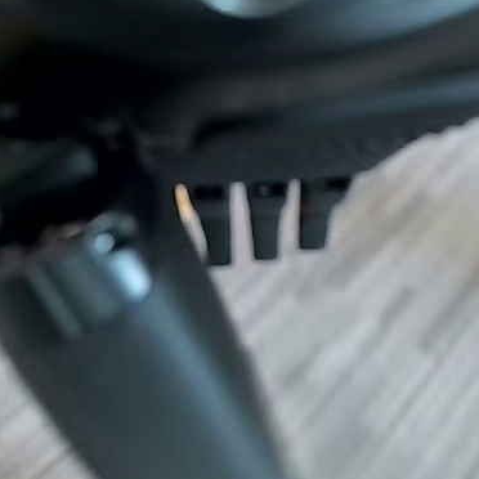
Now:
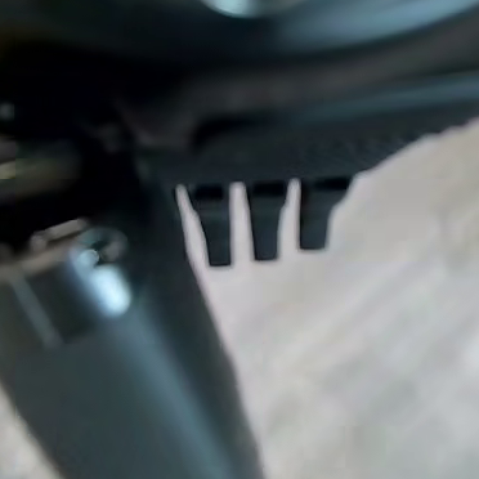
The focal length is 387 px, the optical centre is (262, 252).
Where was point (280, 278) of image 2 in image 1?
hidden
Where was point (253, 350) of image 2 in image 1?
hidden
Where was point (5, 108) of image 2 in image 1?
on the gripper
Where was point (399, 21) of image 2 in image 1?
on the gripper
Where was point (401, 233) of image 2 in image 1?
[250, 269]
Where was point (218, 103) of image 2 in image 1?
on the gripper
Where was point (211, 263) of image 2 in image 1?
on the gripper
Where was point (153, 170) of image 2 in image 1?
on the gripper
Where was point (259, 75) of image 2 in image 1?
on the gripper
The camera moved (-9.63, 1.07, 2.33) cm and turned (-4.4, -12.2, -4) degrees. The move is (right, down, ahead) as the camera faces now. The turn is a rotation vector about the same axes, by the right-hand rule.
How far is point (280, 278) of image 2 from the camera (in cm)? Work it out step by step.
Same point in image 1: hidden, so can't triangulate
Depth by eye ≈ 57.5 cm
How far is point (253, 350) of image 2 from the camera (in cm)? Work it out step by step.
Same point in image 1: hidden, so can't triangulate
Depth by eye ≈ 53.6 cm
